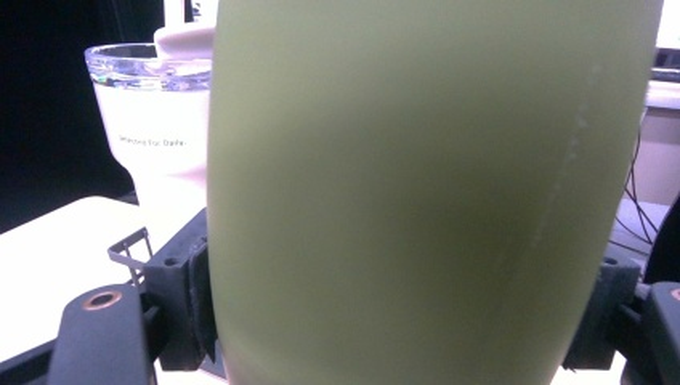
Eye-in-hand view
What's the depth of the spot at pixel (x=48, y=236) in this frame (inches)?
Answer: Estimated at 18.4 inches.
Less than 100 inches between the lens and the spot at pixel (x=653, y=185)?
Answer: Yes.
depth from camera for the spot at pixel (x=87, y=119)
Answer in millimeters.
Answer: The camera is 1151 millimeters from the spot at pixel (x=87, y=119).
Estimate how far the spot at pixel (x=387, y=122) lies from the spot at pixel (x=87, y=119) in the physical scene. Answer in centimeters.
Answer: Straight line: 141.2 centimeters.
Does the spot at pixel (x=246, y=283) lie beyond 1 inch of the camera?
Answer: Yes.
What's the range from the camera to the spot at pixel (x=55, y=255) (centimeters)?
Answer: Close to 43.2 centimeters.
